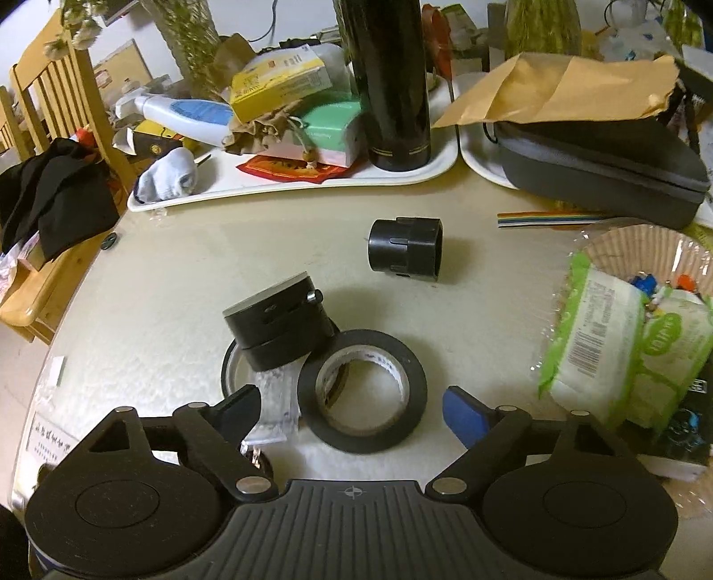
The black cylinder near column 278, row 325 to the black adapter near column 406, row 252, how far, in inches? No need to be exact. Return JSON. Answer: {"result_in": 4}
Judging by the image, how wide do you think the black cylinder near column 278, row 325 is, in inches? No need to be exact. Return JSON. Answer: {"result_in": 2}
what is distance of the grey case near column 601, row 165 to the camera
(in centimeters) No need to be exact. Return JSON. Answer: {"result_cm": 17}
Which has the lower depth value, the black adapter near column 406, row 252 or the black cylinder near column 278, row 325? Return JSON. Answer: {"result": "black cylinder"}
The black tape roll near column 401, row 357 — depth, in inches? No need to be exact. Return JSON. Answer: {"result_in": 7}
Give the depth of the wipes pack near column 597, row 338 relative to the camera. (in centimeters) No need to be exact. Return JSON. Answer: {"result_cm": 15}
